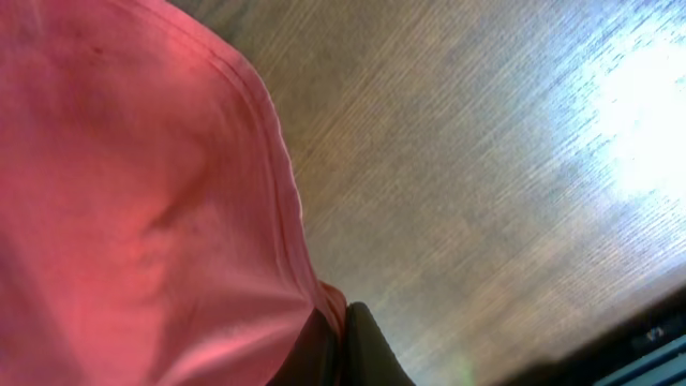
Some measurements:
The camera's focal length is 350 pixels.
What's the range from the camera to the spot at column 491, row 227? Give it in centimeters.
21.7 centimeters.
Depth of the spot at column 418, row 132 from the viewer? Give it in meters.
0.199 meters.
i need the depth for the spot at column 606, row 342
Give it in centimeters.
24.0 centimeters.
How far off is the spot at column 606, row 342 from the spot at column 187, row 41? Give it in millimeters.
328 millimeters.
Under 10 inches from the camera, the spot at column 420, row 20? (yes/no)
Yes.
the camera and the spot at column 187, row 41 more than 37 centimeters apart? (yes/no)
No.
